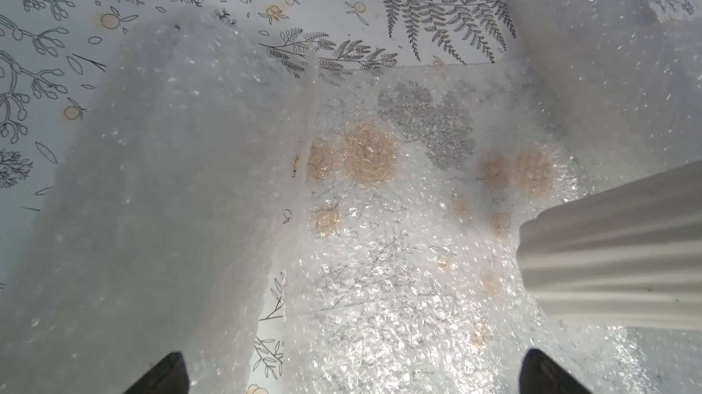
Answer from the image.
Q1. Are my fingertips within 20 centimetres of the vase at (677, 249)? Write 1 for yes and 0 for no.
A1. 1

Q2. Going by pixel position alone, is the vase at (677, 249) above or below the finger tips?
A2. above

